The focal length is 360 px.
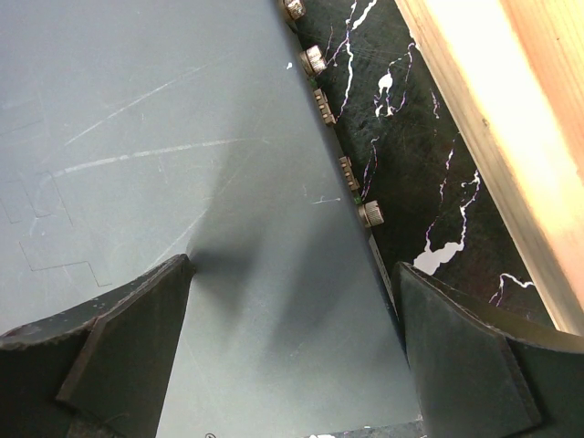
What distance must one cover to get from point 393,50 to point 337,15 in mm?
30

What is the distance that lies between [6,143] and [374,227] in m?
0.181

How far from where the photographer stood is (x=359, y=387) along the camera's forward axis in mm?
140

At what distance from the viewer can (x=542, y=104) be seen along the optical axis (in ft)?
0.324

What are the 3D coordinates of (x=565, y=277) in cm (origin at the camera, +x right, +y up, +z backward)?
(8.2, -1.7, -10.7)

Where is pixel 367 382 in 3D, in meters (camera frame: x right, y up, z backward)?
(0.028, -0.062, -0.138)

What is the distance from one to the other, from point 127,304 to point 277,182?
6.6cm

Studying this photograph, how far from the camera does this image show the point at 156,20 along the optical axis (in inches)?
5.36

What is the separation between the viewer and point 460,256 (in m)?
0.161

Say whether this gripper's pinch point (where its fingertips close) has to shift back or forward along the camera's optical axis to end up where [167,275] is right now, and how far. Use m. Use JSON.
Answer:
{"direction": "back", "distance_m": 0.030}

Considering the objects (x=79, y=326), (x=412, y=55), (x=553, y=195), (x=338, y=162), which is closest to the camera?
(x=79, y=326)

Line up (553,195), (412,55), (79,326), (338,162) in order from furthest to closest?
(412,55) → (338,162) → (553,195) → (79,326)

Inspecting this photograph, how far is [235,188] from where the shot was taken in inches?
5.49

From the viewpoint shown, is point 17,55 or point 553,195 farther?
point 17,55

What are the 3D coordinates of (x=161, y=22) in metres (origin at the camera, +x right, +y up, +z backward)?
(-0.051, 0.077, -0.136)

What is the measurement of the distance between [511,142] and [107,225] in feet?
0.529

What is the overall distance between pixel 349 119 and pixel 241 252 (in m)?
0.078

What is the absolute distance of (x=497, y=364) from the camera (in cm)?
7.2

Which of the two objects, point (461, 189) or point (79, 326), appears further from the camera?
point (461, 189)

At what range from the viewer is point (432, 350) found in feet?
0.354

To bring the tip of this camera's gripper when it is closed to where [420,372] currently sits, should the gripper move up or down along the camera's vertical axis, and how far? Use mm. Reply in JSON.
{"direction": "down", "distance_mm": 31}

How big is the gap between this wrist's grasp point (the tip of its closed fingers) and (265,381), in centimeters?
5.0

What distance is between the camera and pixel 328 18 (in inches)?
6.24

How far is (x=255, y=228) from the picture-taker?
14.0cm

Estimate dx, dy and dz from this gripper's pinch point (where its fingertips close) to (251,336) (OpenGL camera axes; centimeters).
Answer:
(-1.7, -2.8, 0.0)

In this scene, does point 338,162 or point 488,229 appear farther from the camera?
point 488,229

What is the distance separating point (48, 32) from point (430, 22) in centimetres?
15.4
